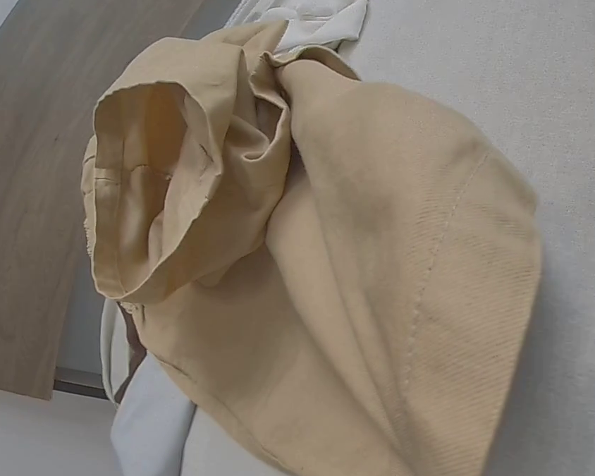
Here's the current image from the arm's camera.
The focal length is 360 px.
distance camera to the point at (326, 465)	15.3 cm
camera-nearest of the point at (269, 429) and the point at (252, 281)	the point at (269, 429)
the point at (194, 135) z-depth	19.4 cm
